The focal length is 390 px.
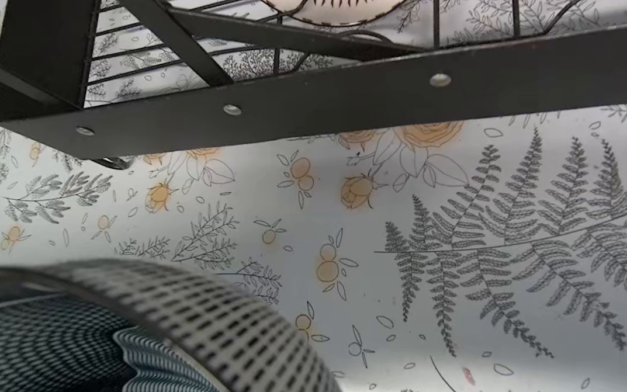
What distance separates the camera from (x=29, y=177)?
0.336 m

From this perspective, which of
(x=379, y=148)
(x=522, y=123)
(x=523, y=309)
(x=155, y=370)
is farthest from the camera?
(x=379, y=148)

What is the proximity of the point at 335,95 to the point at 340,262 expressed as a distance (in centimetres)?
8.5

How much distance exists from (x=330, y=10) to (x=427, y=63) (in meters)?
0.117

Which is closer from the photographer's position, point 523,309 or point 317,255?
point 523,309

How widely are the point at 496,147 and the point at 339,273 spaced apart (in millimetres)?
103

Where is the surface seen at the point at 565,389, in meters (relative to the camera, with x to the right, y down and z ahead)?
(0.112, 0.080, 0.155)

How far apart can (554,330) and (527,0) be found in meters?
0.159

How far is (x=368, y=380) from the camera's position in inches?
7.51

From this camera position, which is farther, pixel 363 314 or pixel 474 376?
pixel 363 314

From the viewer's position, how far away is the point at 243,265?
0.238m

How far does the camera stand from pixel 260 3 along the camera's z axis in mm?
284

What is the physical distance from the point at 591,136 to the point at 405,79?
0.334ft

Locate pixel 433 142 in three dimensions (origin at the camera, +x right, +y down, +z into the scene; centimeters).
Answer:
(6.6, -2.6, 21.0)

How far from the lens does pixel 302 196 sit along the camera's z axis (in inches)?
9.22

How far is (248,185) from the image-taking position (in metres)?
0.252

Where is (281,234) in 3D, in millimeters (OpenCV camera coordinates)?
(-17, 22, 233)

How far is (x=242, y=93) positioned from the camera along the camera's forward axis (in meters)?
0.183

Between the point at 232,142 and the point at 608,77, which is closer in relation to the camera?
the point at 608,77

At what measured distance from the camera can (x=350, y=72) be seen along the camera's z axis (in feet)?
0.513

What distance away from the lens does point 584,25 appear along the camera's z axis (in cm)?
19.2

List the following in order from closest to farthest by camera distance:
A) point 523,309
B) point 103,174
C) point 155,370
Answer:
1. point 155,370
2. point 523,309
3. point 103,174

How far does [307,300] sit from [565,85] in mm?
154
